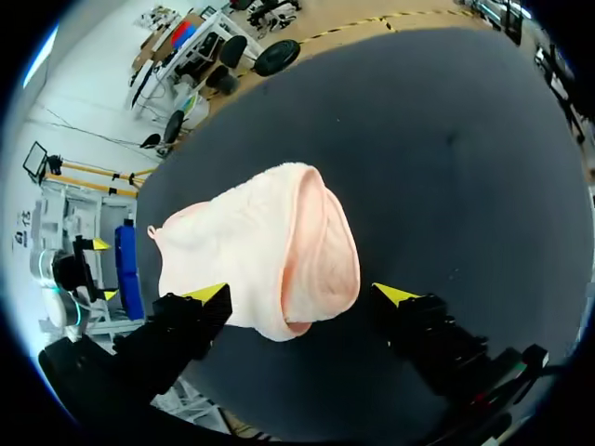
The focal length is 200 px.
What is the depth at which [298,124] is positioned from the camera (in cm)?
21.8

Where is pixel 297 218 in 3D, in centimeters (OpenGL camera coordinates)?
(-0.3, 0.1, -14.6)

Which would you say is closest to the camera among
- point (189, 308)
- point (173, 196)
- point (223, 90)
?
point (189, 308)

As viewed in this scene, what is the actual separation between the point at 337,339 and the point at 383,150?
195 millimetres

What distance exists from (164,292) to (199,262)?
15.8 cm

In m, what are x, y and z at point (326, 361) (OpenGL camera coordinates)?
(0.028, -0.159, -0.176)

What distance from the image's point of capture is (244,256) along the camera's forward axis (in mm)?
166

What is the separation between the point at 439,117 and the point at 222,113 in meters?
0.344

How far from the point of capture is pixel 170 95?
1.883 meters

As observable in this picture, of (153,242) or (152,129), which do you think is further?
(152,129)

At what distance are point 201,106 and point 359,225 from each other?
2227 millimetres

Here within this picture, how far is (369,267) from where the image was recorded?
0.545ft

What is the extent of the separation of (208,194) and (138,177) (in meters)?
1.939

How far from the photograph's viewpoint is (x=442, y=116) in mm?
137

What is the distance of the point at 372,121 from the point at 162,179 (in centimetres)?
52.2

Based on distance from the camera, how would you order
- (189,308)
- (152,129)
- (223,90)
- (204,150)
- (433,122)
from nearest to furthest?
(189,308)
(433,122)
(204,150)
(223,90)
(152,129)

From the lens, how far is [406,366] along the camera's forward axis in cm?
13.2

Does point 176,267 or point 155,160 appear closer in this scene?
point 176,267

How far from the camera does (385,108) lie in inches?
6.58

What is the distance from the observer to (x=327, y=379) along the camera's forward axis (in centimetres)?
17.2

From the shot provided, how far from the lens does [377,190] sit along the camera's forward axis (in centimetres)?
16.8

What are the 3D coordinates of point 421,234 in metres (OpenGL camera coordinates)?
(0.102, -0.013, -0.145)

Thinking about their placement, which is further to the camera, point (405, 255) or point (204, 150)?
point (204, 150)
